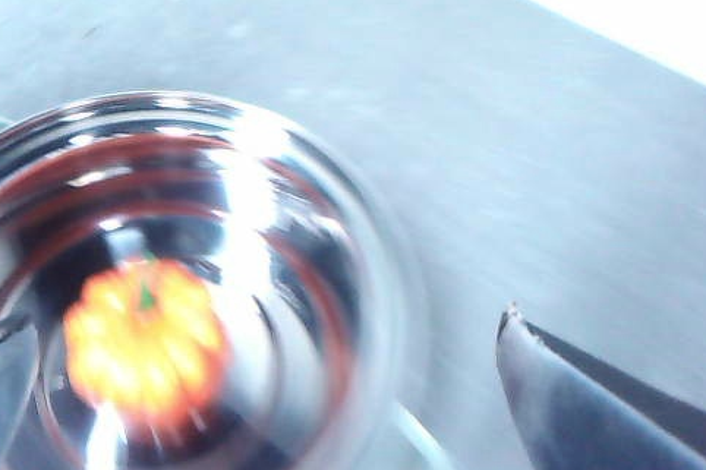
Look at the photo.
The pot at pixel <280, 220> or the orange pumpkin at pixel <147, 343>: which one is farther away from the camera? That would be the pot.
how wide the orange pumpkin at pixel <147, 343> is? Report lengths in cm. About 8 centimeters.
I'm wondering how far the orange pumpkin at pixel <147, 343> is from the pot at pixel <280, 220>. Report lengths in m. About 0.10 meters, straight-line.
